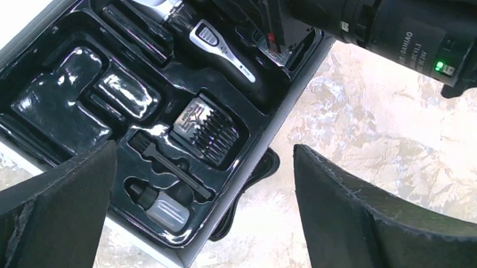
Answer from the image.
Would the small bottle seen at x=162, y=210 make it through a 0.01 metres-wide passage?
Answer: no
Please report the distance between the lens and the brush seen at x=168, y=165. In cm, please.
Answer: approximately 28 centimetres
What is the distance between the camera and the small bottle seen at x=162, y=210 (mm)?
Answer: approximately 276 millimetres
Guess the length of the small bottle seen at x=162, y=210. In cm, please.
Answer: approximately 5 centimetres
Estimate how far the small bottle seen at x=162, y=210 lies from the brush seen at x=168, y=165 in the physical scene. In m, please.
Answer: approximately 0.04 metres
